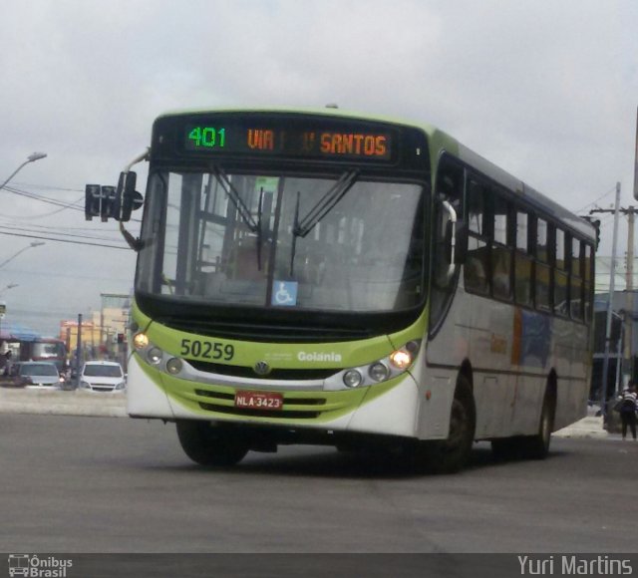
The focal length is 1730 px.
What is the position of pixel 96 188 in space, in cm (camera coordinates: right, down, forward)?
(-458, -206, 3559)

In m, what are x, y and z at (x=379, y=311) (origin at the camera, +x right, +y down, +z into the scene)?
(0.53, 0.20, 15.28)

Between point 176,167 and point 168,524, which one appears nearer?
point 168,524

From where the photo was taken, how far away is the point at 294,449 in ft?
75.5

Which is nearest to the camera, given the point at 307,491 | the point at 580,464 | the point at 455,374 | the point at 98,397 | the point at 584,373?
the point at 307,491

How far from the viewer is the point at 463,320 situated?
1700 cm

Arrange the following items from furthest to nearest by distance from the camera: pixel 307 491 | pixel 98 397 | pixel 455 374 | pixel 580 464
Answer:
pixel 98 397 > pixel 580 464 > pixel 455 374 > pixel 307 491

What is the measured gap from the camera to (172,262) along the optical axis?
51.6 feet

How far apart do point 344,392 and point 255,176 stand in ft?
7.09

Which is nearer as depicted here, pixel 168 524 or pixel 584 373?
pixel 168 524

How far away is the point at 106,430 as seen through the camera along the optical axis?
28422 mm

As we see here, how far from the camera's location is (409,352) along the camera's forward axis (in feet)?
50.6

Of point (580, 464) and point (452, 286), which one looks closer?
point (452, 286)

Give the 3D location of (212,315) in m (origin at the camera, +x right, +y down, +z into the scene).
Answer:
(-0.95, 0.24, 15.49)

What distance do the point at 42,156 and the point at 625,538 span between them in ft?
130

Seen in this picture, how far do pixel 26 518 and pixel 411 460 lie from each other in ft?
22.7

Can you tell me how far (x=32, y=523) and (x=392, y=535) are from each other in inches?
86.3

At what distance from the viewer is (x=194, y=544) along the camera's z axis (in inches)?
377

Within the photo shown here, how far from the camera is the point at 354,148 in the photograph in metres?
15.9

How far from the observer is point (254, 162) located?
51.9 feet

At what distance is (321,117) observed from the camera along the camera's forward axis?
632 inches

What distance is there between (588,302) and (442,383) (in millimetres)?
9369

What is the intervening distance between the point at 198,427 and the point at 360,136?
3.31 m
